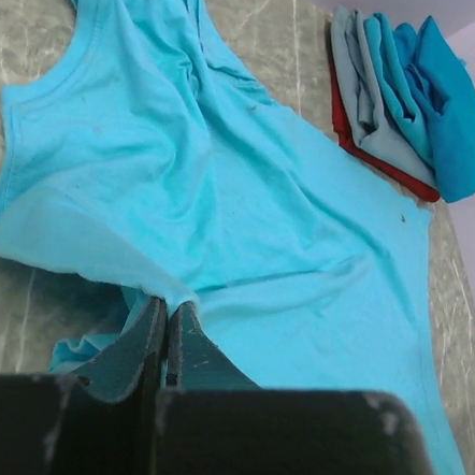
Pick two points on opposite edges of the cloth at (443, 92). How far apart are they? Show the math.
Actual size ~ 25.1 cm
Endpoints: (423, 23), (474, 192)
Apparent size = sqrt((474 - 423)**2 + (192 - 23)**2) = 177 px
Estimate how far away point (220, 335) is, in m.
0.36
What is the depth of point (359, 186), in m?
0.56
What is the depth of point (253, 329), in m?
0.39
